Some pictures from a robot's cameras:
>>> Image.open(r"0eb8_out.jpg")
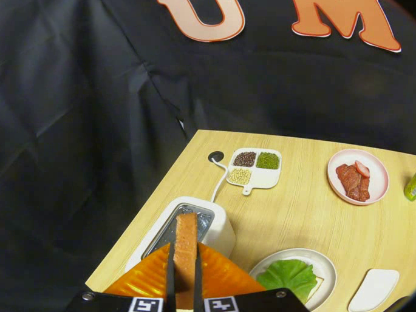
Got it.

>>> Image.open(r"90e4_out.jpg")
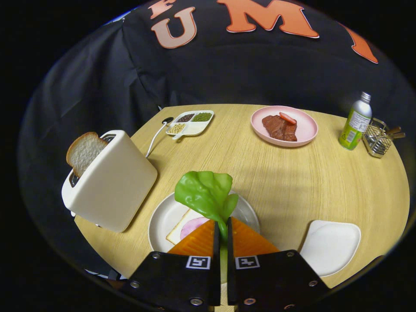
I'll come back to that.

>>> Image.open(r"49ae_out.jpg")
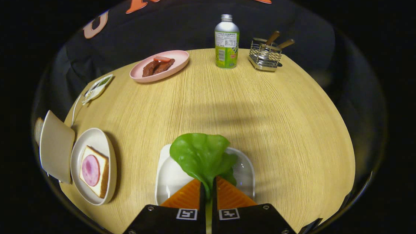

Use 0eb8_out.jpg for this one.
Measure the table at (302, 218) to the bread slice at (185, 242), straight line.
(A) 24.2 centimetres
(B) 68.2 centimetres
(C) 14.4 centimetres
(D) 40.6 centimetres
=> D
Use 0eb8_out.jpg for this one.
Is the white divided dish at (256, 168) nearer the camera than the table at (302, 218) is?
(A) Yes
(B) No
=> B
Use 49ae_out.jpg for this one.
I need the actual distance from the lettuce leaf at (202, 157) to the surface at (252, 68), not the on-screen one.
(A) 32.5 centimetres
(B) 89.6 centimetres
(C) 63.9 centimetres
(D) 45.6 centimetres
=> A
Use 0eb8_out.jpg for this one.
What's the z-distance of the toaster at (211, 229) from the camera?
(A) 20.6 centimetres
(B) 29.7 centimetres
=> B
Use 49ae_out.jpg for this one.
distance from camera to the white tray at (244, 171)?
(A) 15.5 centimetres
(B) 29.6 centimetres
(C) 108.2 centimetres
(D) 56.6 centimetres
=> A
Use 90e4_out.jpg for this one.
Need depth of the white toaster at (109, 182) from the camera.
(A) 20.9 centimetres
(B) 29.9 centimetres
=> A
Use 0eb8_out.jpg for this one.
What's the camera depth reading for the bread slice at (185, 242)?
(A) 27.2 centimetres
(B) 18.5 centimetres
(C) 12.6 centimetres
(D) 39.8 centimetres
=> C
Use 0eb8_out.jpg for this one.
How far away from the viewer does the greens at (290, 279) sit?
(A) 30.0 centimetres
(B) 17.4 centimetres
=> A
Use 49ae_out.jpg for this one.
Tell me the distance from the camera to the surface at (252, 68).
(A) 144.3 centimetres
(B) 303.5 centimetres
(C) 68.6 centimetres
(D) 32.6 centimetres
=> D
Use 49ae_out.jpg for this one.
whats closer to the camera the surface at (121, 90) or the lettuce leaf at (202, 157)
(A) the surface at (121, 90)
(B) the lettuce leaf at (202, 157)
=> B
